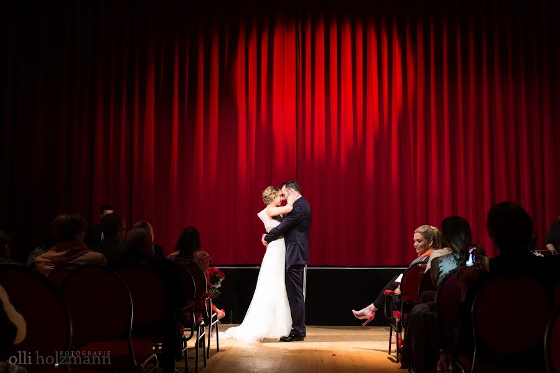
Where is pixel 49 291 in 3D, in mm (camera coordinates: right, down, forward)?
(-871, 398, 2176)

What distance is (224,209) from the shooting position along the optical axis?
8234 mm

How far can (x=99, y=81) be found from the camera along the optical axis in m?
8.46

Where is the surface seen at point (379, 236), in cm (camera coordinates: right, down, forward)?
(139, 70, 809)

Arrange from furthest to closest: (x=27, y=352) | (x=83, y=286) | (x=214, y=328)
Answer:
(x=214, y=328)
(x=83, y=286)
(x=27, y=352)

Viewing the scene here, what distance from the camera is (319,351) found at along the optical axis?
5.51 meters

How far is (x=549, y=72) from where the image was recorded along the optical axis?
818 centimetres

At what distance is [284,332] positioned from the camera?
6.09m

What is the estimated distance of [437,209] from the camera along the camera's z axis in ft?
26.5

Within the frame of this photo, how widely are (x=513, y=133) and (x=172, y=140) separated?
4.84 meters

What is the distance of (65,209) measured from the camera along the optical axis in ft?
27.5

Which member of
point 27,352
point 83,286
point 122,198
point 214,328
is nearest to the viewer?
point 27,352

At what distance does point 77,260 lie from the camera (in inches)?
127

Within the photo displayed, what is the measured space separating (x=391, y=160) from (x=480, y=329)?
5887mm

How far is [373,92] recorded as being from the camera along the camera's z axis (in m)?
8.29

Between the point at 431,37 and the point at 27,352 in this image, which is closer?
the point at 27,352

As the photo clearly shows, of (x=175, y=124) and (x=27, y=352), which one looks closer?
(x=27, y=352)

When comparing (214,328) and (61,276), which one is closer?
(61,276)

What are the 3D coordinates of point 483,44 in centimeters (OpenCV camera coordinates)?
(291, -203, 823)

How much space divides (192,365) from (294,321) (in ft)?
5.24

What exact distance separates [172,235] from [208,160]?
3.94 ft

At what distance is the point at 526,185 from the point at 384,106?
225cm

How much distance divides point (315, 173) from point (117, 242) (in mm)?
4322
